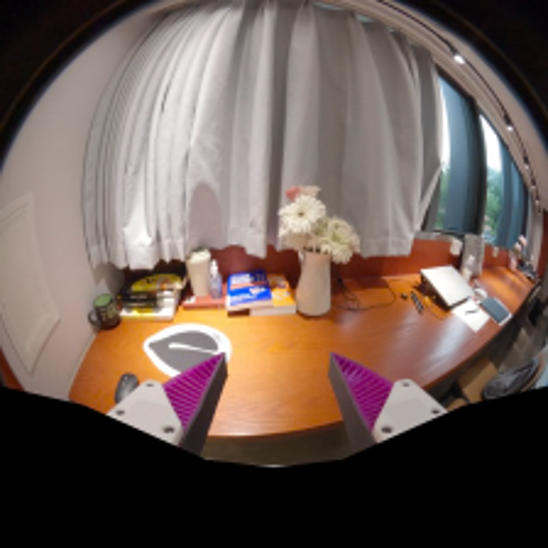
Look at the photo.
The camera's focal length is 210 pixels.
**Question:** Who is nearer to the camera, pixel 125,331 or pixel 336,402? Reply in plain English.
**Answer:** Pixel 336,402, it seems.

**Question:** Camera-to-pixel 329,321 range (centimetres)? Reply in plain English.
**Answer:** Roughly 66.3 cm from the viewpoint.

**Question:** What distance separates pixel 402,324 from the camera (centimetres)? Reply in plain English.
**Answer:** I'd estimate 63.6 cm.

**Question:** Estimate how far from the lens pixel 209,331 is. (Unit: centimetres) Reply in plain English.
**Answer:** 60.2 cm, roughly.

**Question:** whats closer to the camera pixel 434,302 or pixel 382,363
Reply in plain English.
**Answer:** Pixel 382,363 is closer.

